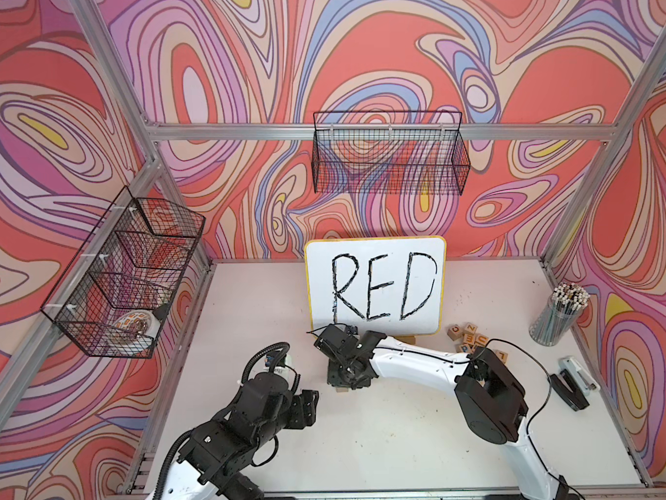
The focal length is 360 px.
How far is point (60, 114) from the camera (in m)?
0.67
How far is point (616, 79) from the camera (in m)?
0.84
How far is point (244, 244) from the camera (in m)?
1.21
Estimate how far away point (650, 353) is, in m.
0.82
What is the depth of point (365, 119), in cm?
91.8
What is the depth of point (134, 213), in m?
0.83
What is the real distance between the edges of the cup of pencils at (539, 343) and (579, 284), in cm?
19.6
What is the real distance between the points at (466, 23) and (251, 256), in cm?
89.3
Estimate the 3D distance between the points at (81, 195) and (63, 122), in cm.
13.4
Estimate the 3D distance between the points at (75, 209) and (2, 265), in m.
0.19
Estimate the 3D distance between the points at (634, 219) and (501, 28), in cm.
54.1
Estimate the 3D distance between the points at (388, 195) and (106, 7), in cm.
75.0
